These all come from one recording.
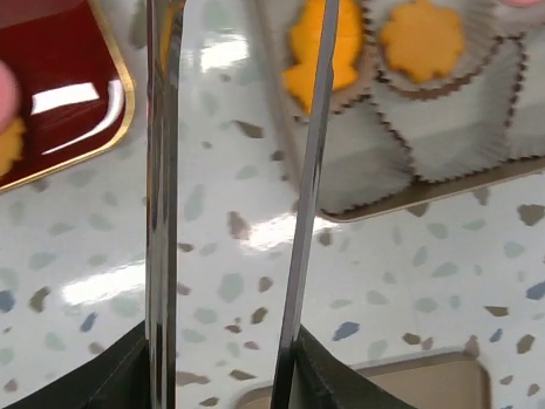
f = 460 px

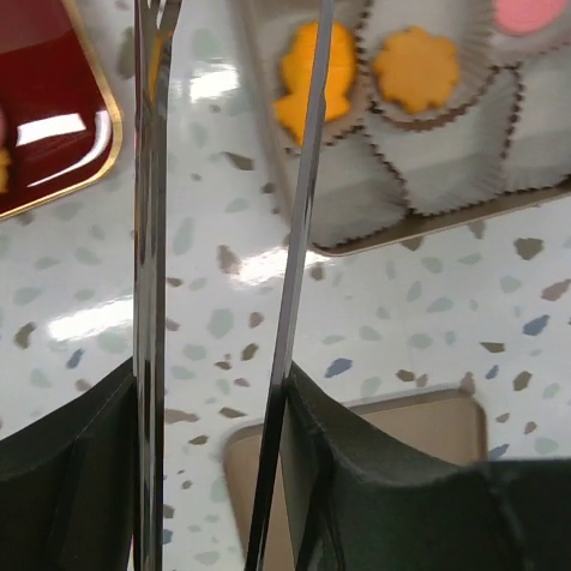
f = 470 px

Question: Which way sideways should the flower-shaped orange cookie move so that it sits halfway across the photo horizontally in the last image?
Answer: Left

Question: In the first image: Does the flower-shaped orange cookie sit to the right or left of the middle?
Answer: Right

